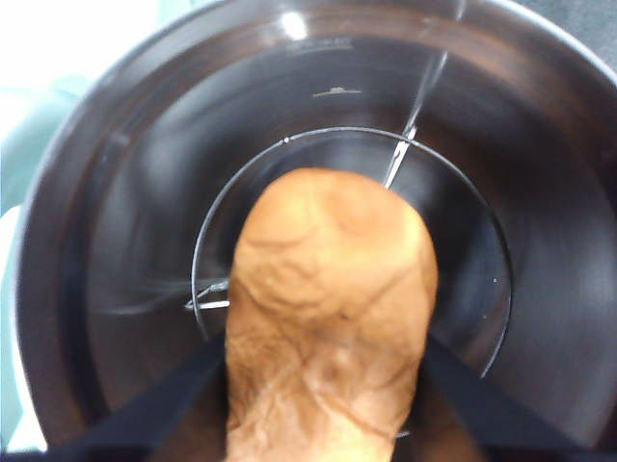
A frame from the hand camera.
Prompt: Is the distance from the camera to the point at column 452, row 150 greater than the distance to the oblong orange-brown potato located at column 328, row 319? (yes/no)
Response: yes

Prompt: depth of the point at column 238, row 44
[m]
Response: The depth is 0.112 m.

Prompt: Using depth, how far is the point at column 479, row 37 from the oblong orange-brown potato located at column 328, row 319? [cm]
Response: Roughly 8.5 cm.

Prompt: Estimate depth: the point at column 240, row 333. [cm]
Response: 8.6 cm from the camera.

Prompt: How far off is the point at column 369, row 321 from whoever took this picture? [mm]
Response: It's roughly 82 mm from the lens.

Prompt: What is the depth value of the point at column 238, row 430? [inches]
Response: Roughly 3.3 in from the viewpoint.

